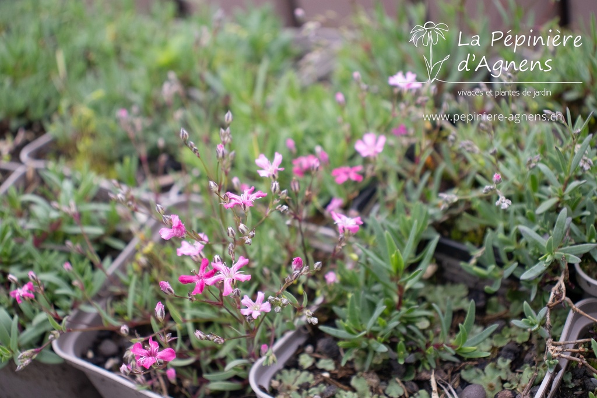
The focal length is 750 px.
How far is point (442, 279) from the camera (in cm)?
34.9
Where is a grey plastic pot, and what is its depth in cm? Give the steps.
Location: (46, 147)
Endpoints: (23, 148), (174, 197)
Size in pixels = √((174 - 23)² + (197 - 148)²) = 159 px
Real size ≈ 9.5 cm
Distance from the camera = focal length · real size / size in pixels = 750 · 9.5 / 159 = 44.8 cm
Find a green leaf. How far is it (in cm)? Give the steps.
Location: (559, 229)
Endpoints: (552, 252), (565, 207)
Size in pixels = √((565 - 552)² + (252 - 207)²) = 47 px
Real size ≈ 1.8 cm
Distance from the camera = focal length · real size / size in pixels = 750 · 1.8 / 47 = 28.7 cm
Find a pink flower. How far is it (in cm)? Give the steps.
Location: (228, 274)
Endpoints: (208, 284), (248, 263)
Size in pixels = √((248 - 208)² + (284 - 263)²) = 45 px
Real size ≈ 1.7 cm
Distance from the camera = focal length · real size / size in pixels = 750 · 1.7 / 45 = 28.3 cm
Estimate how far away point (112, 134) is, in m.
0.454
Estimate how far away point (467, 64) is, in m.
0.405
